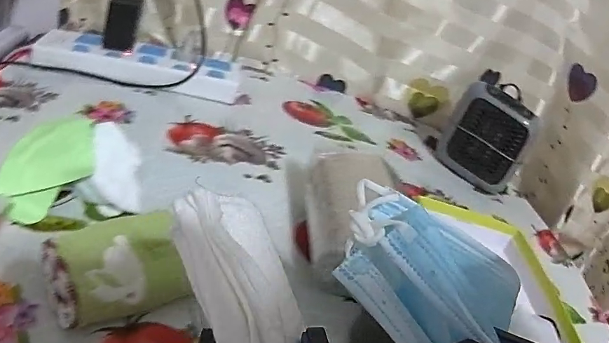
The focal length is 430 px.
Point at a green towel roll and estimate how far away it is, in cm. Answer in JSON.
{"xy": [118, 267], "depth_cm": 22.8}
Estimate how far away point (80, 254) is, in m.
0.219
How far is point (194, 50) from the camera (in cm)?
52.7
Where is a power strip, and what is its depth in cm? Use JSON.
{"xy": [153, 64], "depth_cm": 46.3}
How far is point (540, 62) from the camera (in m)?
0.571
